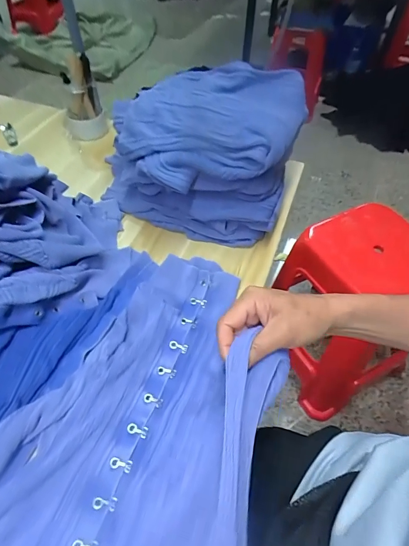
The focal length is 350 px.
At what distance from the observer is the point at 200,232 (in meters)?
0.591

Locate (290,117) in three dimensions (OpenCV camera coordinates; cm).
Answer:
(12.3, -22.2, 50.2)

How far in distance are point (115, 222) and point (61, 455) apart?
0.372 m

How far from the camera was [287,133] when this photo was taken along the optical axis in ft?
1.613

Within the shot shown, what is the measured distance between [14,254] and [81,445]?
0.780 ft

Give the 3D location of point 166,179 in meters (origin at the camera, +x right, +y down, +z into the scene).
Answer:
(-0.055, -0.134, 0.502)

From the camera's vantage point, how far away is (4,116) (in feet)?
2.990

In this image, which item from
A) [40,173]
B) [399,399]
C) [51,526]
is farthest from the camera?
[399,399]

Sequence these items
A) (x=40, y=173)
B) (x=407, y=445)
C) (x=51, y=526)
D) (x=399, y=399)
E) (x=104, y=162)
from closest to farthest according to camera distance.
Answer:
(x=51, y=526) < (x=407, y=445) < (x=40, y=173) < (x=104, y=162) < (x=399, y=399)

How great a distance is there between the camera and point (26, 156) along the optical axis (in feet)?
1.526

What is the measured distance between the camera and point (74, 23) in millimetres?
699

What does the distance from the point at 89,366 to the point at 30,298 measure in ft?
0.357

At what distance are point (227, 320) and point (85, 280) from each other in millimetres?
246

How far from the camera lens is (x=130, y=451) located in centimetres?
38.1

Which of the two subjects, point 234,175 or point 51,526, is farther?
point 234,175

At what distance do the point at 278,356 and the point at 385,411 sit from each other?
1.005m

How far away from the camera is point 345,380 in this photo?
1124 millimetres

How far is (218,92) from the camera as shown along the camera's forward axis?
0.554m

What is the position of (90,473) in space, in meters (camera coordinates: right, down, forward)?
(-0.118, 0.207, 0.364)

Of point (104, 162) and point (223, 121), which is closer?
point (223, 121)

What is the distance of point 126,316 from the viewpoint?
478 millimetres

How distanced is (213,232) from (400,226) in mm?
663

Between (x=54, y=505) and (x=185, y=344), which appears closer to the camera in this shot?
(x=54, y=505)
